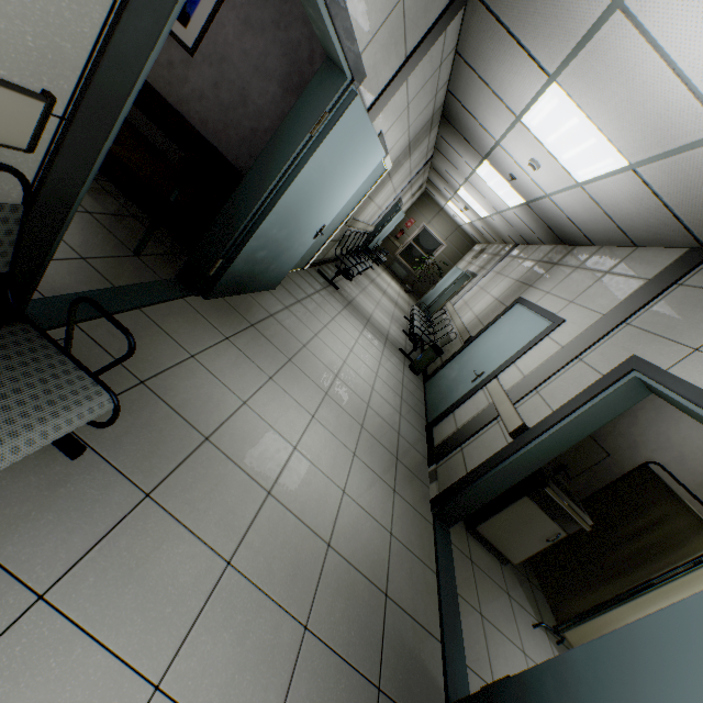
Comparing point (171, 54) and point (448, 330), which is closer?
point (171, 54)

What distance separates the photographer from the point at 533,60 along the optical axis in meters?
2.93

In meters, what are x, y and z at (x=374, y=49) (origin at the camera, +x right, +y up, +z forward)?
(0.15, 2.06, 2.40)

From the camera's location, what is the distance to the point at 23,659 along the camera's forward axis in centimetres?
105

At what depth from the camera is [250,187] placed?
2.72 metres

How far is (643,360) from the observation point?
2674 millimetres

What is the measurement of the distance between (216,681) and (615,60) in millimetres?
3983

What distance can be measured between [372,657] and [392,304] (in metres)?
8.86

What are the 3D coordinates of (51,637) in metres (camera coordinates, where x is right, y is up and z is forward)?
(-0.96, -0.91, 1.12)

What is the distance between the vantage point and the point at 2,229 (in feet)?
3.75

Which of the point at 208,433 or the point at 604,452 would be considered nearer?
the point at 208,433

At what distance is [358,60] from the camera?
2289mm

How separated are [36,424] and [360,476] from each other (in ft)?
7.57

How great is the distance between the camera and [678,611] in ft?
4.68

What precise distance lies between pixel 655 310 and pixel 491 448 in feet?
6.06

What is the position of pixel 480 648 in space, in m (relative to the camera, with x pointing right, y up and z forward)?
(0.92, -2.12, 2.51)

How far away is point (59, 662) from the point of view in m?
1.10

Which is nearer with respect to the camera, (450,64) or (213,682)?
(213,682)

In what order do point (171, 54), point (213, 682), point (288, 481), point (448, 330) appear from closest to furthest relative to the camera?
point (213, 682)
point (288, 481)
point (171, 54)
point (448, 330)

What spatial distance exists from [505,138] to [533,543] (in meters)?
4.74

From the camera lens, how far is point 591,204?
4.09m

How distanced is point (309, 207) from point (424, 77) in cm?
193

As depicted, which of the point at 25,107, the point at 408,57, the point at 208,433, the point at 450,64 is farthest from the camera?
the point at 450,64
